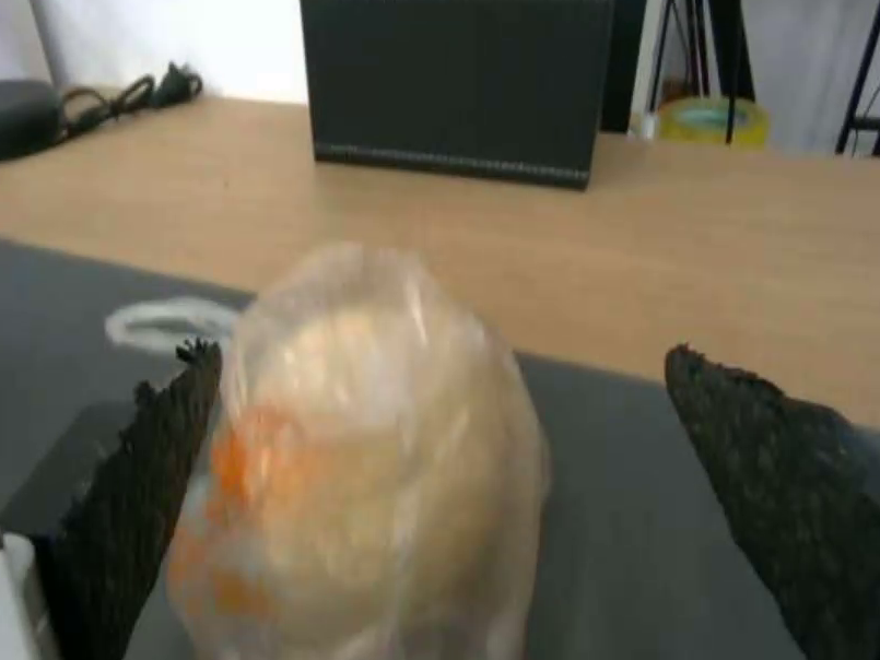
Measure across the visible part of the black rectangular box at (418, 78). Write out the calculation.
True size ~ 19.9 cm
Endpoints: (308, 78), (603, 78)
Size in the image = 603 - 308 = 295 px
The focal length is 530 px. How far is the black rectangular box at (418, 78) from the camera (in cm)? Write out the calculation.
Distance from the camera = focal length * true size / size in the image = 530 * 19.9 / 295 = 35.8 cm
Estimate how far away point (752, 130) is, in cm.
61.8
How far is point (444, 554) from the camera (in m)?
0.113
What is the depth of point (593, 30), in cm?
31.1
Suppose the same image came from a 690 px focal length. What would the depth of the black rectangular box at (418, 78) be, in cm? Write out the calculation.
Distance from the camera = focal length * true size / size in the image = 690 * 19.9 / 295 = 46.5 cm
